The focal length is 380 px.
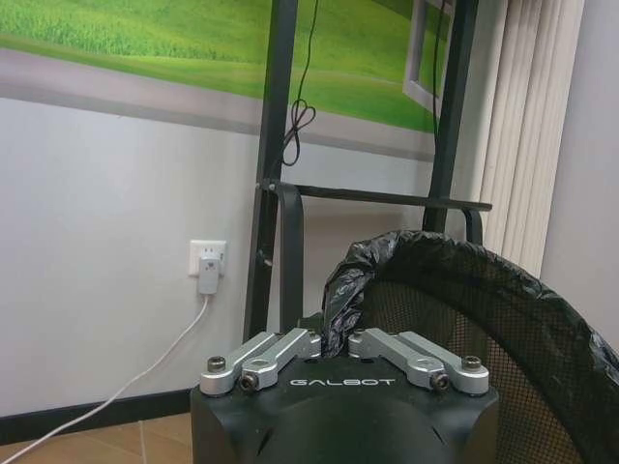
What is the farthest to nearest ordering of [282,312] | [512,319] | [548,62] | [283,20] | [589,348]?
[548,62], [283,20], [282,312], [512,319], [589,348]

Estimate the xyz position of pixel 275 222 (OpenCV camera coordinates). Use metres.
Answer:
(-0.077, -0.030, 0.804)

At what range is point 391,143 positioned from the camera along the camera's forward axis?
1080 millimetres

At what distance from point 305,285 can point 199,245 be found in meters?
0.305

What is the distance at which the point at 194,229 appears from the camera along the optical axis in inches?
34.35

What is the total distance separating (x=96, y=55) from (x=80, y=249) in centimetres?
38.6

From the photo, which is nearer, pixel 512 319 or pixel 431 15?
pixel 512 319

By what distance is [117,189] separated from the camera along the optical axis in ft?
2.583

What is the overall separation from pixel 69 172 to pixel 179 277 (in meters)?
0.311

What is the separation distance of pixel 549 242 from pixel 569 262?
0.288 feet

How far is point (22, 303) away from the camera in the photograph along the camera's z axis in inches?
29.37

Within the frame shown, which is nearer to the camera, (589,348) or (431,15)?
(589,348)

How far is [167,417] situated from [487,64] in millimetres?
1231

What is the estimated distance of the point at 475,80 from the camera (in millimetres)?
1064

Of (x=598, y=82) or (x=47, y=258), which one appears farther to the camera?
(x=598, y=82)

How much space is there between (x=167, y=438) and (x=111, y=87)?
754mm

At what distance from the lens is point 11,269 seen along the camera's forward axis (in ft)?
2.387

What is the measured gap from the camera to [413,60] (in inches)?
41.86

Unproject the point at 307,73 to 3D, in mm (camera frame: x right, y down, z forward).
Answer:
(-11, -401, 929)

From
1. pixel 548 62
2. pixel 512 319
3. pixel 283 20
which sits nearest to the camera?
pixel 512 319

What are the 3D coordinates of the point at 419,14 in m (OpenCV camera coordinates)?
(0.299, -0.618, 1.047)

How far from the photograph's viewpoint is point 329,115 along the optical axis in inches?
38.41

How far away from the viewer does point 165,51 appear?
782mm
